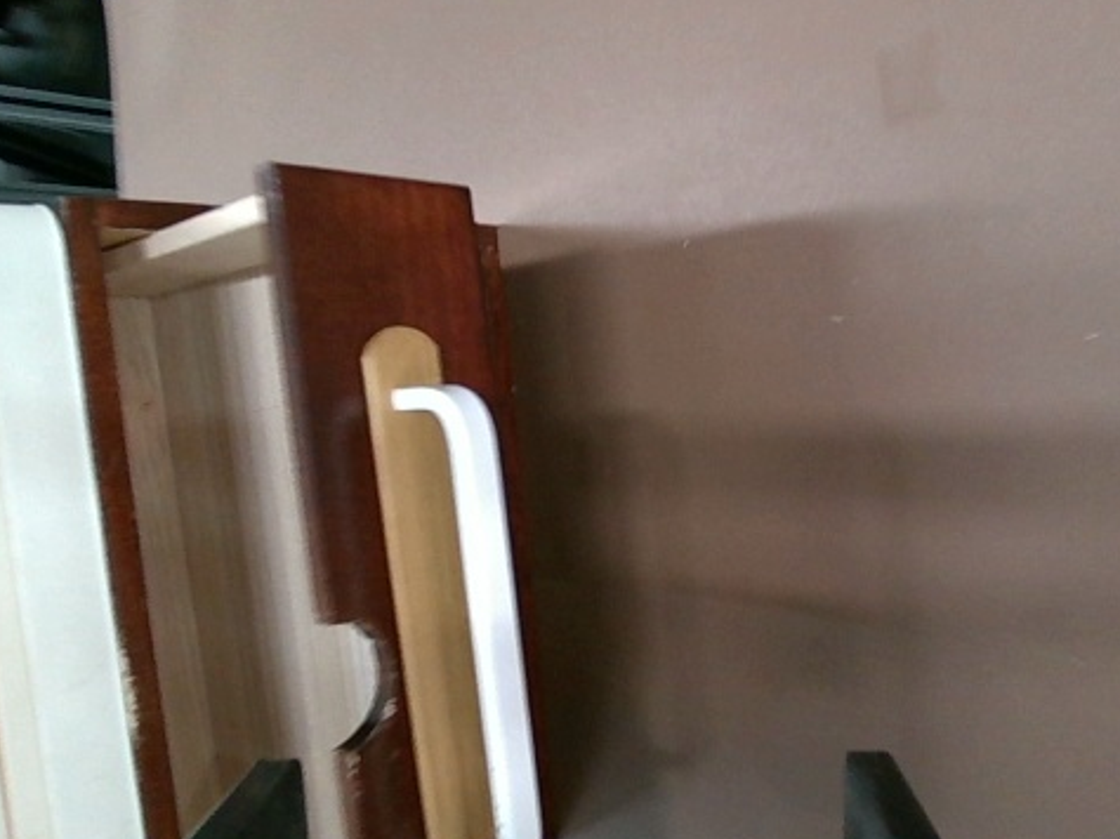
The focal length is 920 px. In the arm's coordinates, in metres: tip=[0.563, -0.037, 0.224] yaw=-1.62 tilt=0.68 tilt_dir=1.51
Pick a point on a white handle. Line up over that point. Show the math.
White handle: pixel (491, 632)
Going straight down, the gripper lands at: (972, 498)
Offset right in the picture ~ -0.093 m
Offset up in the picture ~ -0.026 m
Picture right, in the arm's axes = (cos(yaw), sin(yaw)) = (cos(-1.62), sin(-1.62)) = (-0.049, -0.999)
Picture up, in the arm's axes = (-sin(yaw), cos(yaw)) = (0.999, -0.049)
Move = offset right * picture right + offset up * picture up = -0.093 * (-0.049, -0.999) + (-0.026) * (0.999, -0.049) = (-0.021, 0.094) m
New position = tip + move = (0.563, -0.037) + (-0.021, 0.094) = (0.542, 0.057) m
Distance to move = sqrt((-0.021)**2 + 0.094**2) = 0.096 m
Lined up before moving (within 0.02 m)? 0.096 >= 0.02, so no
